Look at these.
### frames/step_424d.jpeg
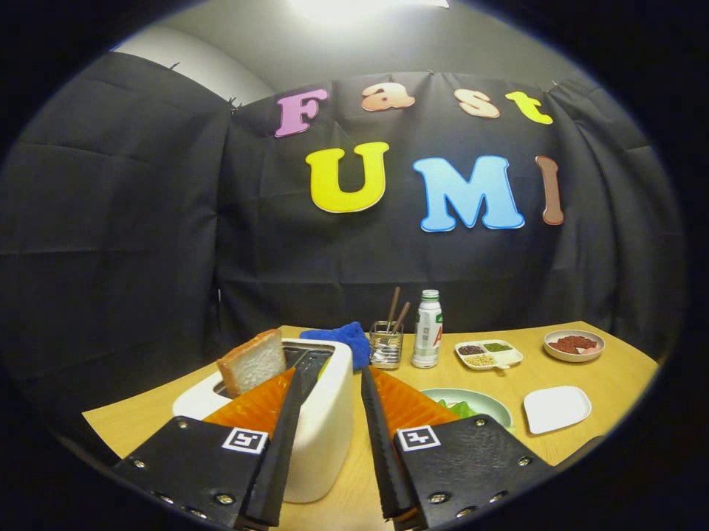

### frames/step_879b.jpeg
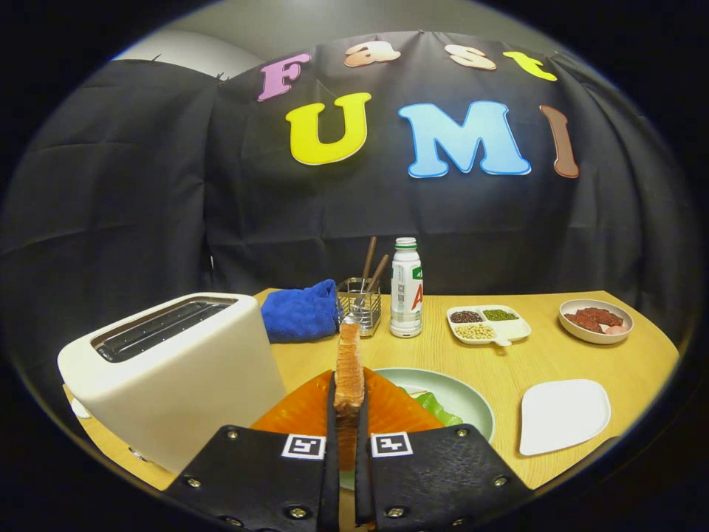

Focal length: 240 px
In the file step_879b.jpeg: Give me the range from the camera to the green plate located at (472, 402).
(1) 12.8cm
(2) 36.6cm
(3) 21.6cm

3

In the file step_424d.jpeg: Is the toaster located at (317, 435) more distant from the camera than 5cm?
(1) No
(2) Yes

2

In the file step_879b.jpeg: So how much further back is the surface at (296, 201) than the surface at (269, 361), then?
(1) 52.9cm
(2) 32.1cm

1

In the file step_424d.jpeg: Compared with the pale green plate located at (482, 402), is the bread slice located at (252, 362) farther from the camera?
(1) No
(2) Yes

1

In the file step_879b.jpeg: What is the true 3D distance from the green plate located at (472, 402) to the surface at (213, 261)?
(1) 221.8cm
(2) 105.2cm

2

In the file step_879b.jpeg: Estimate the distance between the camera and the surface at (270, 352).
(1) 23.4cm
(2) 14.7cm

1

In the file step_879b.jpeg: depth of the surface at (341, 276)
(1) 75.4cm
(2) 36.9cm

1

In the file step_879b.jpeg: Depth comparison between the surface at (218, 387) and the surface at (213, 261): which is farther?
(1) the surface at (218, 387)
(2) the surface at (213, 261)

2

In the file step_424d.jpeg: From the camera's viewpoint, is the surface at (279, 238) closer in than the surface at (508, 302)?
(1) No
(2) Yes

1

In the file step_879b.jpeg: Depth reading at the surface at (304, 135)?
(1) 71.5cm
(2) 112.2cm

1

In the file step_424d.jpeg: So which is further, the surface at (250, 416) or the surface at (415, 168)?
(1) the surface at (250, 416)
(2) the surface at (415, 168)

2

